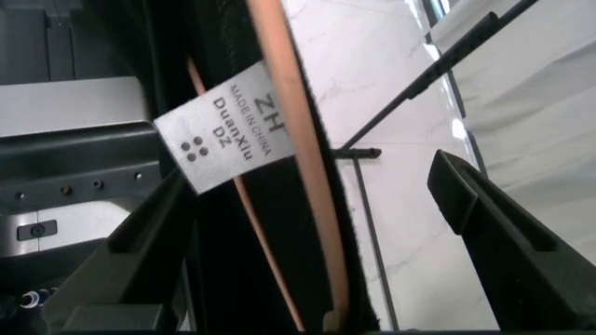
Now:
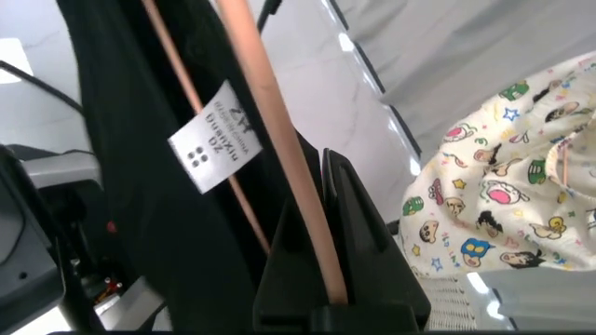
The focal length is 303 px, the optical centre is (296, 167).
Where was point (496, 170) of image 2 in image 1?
out of view
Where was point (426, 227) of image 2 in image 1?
out of view
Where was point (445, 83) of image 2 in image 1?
[574, 204]
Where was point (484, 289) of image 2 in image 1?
out of view
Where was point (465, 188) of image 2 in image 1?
out of view
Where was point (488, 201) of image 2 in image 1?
out of view
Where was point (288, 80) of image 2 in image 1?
[392, 154]
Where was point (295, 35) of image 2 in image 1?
[409, 111]
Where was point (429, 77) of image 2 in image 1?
[554, 192]
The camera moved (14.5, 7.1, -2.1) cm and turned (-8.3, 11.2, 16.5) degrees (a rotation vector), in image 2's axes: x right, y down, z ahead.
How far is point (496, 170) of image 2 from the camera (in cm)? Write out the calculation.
Same point in image 1: out of view, so can't triangulate
Depth by eye ~ 49.6 cm
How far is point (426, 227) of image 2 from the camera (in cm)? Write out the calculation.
Same point in image 1: out of view, so can't triangulate
Depth by eye ~ 58.0 cm
